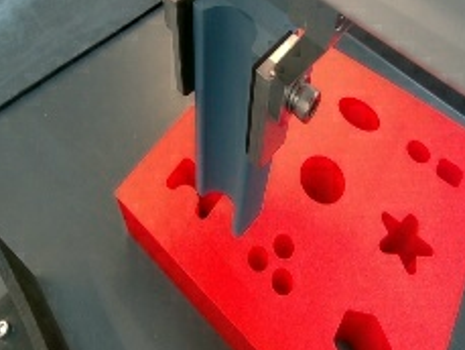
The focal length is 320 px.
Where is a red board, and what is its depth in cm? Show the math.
Position in the image: (364, 239)
Opposite edges: (227, 339), (462, 129)
Size in pixels = sqrt((462 - 227)**2 + (339 - 129)**2) = 315 px
True size ~ 24.1 cm
Distance = focal length * true size / size in pixels = 320 * 24.1 / 315 = 24.5 cm
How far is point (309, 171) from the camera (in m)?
0.272
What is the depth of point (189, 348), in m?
0.245
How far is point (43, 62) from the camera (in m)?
0.372
